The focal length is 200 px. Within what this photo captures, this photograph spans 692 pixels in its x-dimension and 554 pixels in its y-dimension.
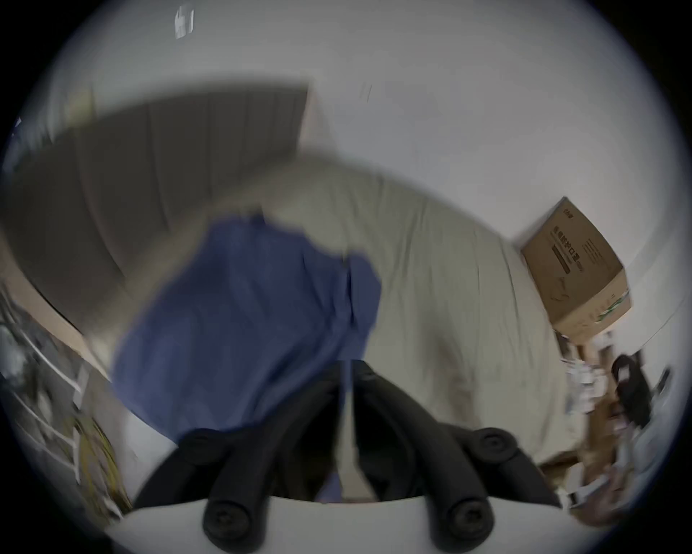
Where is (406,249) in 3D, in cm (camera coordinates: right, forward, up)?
(16.6, 54.8, 7.9)

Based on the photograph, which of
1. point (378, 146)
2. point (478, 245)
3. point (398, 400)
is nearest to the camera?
point (398, 400)

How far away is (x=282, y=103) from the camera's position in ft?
1.887

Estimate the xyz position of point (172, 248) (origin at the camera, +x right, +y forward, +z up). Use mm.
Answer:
(-365, 326, 61)

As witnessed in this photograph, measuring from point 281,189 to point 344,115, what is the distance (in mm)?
606

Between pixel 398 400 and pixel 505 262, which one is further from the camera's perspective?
pixel 505 262

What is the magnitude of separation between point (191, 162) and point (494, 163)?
1247 mm

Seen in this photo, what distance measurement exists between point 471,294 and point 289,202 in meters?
0.586

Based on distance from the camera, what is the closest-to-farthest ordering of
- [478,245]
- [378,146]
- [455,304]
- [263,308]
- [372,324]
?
[263,308] → [372,324] → [455,304] → [478,245] → [378,146]

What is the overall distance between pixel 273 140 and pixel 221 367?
814 millimetres

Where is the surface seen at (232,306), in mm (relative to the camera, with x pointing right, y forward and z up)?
(-181, 293, -46)

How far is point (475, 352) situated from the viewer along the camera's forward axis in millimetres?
421

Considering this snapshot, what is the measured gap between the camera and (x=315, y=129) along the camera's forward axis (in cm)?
86.4

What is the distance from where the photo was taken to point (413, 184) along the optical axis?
0.900 m

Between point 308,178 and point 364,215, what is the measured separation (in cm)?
24.0

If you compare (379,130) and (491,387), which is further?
(379,130)

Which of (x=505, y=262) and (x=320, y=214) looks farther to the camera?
(x=505, y=262)

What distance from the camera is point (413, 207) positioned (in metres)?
0.730

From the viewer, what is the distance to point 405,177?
929 millimetres

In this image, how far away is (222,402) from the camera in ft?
0.690

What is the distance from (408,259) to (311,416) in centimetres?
50.5

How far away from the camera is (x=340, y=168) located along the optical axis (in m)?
0.753

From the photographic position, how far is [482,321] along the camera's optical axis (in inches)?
19.40
